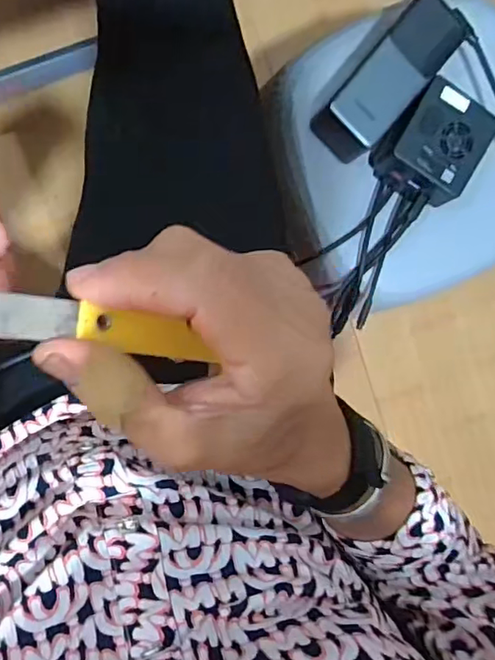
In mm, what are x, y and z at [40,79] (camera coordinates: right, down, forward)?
(-277, -327, 734)

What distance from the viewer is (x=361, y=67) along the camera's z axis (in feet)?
1.65

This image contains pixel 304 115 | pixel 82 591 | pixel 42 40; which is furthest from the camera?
pixel 42 40

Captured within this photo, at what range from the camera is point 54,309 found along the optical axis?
159 mm

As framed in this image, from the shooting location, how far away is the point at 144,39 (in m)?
0.42

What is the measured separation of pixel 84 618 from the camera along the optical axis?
0.868 feet

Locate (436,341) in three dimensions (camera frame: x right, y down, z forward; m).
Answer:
(0.295, 0.024, 0.901)

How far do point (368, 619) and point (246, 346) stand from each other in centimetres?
18.7

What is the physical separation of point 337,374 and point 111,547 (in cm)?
66.0

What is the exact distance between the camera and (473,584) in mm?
310

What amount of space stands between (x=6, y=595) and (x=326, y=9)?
82.5cm

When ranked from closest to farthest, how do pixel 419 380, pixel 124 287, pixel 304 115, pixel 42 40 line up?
pixel 124 287, pixel 304 115, pixel 42 40, pixel 419 380

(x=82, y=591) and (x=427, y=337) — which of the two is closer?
(x=82, y=591)

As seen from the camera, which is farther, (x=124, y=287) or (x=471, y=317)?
(x=471, y=317)

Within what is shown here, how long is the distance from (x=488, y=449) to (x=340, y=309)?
1.673ft

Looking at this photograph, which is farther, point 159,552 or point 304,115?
point 304,115

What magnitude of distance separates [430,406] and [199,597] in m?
0.70

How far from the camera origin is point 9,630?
25.3 centimetres

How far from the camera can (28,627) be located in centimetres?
25.5

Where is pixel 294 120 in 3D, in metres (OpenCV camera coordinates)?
(0.039, -0.186, 0.525)

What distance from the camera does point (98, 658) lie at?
24.7cm

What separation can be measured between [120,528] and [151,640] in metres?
0.06

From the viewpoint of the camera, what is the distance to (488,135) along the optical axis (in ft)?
1.72
